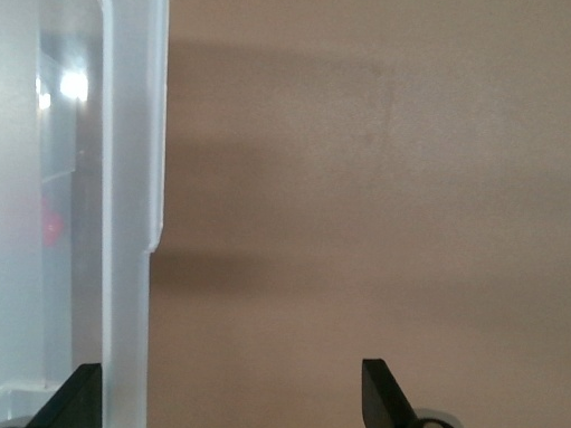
Of the two, pixel (381, 110) and pixel (379, 406), which is closest to the camera? Reply in plain English.
In this photo, of pixel (381, 110) and pixel (379, 406), the one closer to the camera is pixel (379, 406).

Taking depth into account, what's the distance between pixel (473, 402) and pixel (379, 406) (mm)? Reply in plain English.
The actual distance between pixel (473, 402) and pixel (379, 406) is close to 259 millimetres.

For this image, determine the depth of pixel (227, 323). (in mm) Reply in plain English.
Pixel (227, 323) sits 317 millimetres from the camera.

Would you say pixel (184, 158) lies more than 200 millimetres from where the camera is?
yes

Of the two, pixel (95, 11) and pixel (473, 402), which one is farther back? Reply in plain English.
Given pixel (95, 11) and pixel (473, 402), the farther one from the lens is pixel (473, 402).

Roughly how far is pixel (227, 323) from pixel (381, 110) in the actual scene (mm)? Reply in plain English.
The actual distance between pixel (227, 323) and pixel (381, 110) is close to 187 millimetres.

How far does the camera sit from pixel (398, 288) (mm)? Reply in plain English.
From the look of it, pixel (398, 288) is 322 millimetres from the camera.

